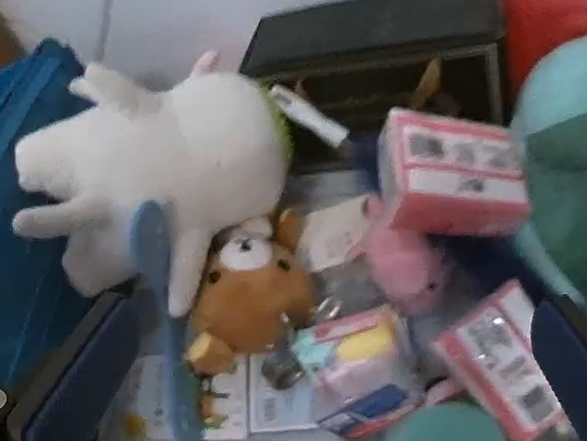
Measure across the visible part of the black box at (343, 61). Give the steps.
Physical size ~ 26.7 cm
Endpoints: (240, 69), (501, 51)
Apparent size = sqrt((501 - 240)**2 + (69 - 51)**2) = 262 px
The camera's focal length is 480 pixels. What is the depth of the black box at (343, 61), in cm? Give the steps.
Distance from the camera = focal length * physical size / apparent size = 480 * 26.7 / 262 = 48.9 cm
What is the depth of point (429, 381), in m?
0.397
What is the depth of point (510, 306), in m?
0.315
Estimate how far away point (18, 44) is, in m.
0.712
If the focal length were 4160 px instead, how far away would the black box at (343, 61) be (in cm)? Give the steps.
Distance from the camera = focal length * physical size / apparent size = 4160 * 26.7 / 262 = 423.9 cm
